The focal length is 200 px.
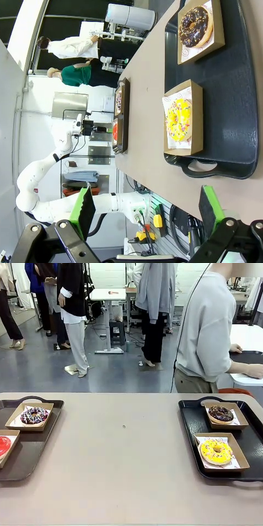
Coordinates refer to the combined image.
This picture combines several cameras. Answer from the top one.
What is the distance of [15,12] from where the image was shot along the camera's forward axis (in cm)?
340.6

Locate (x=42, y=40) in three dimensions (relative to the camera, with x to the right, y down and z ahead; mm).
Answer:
(-1238, -1251, 2357)

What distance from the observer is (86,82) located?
2.95 meters

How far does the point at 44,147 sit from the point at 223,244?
4.59 m

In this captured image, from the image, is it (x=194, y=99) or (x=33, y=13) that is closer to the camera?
(x=194, y=99)

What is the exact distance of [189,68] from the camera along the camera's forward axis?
422 millimetres

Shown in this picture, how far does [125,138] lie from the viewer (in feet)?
3.11

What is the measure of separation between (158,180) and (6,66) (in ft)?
11.99

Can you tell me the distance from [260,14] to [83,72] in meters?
2.86

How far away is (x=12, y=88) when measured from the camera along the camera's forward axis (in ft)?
11.52

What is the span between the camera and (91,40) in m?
2.25

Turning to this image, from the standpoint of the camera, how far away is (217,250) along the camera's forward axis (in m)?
0.07

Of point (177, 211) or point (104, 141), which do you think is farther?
point (104, 141)

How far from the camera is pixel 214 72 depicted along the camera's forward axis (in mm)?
339

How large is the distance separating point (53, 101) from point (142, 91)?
13.231ft

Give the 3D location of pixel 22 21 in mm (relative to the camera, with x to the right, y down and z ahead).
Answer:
(-2549, -2531, 3601)
